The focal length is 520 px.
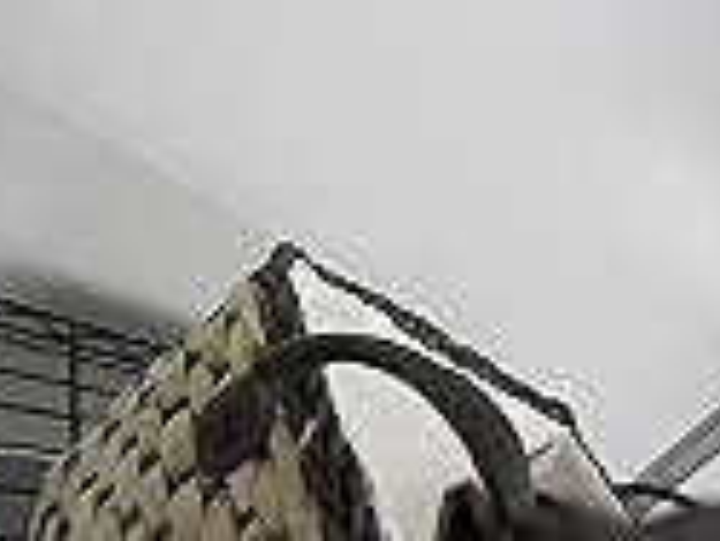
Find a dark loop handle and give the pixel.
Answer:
(434,382)

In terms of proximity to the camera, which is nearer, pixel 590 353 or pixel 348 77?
pixel 348 77

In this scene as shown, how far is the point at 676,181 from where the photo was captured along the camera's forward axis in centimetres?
72.5

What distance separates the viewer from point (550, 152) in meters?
0.598

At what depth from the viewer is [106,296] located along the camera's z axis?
48.6 cm

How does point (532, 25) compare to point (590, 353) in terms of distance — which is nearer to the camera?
point (532, 25)

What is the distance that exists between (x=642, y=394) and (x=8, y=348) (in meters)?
1.197

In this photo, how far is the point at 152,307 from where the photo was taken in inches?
20.27

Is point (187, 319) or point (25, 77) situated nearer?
point (25, 77)

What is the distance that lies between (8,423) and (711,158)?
0.950 metres

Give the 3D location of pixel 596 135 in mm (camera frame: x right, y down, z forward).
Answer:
(284, -163, 609)

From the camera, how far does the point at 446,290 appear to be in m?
0.681

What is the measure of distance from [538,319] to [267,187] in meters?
0.507

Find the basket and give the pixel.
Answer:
(175,451)

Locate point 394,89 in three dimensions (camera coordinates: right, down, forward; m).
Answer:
(0.032, -0.167, 0.479)

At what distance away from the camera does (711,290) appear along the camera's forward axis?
97.7cm

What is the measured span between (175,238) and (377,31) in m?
0.255

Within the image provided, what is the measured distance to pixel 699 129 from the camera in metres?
0.676

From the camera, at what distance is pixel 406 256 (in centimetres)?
61.6
